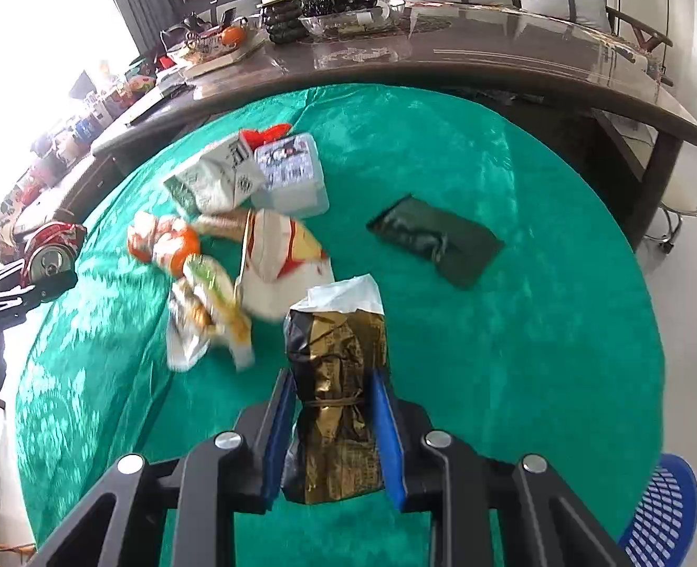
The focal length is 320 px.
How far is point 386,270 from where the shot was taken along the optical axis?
21.7cm

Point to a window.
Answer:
(0,60)

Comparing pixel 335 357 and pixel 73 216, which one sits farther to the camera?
pixel 73 216

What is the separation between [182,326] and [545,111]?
898 millimetres

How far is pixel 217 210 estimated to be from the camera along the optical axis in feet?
0.757

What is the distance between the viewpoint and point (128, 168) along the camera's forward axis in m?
0.630

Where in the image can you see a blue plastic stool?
(662, 523)

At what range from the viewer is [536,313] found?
0.587 feet

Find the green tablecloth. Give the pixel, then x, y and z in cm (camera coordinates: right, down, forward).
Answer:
[515,375], at (9.5, 5.1, 16.0)

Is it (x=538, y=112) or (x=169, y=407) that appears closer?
(x=169, y=407)

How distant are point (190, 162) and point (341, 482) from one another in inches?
8.93

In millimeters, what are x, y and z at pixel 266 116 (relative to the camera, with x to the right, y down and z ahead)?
(-111, -237, 402)

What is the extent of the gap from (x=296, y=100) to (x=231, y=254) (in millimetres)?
286

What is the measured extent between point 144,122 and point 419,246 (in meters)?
0.626

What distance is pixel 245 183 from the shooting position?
0.721ft

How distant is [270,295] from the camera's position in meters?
0.199

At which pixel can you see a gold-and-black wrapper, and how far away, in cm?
(337, 397), 11.1 cm

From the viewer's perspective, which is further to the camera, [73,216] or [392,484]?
[73,216]

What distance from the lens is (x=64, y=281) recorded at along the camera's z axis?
213mm

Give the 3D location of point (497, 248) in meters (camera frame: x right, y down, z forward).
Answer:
(0.105, -0.025, 0.209)

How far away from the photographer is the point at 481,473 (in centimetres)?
6.2
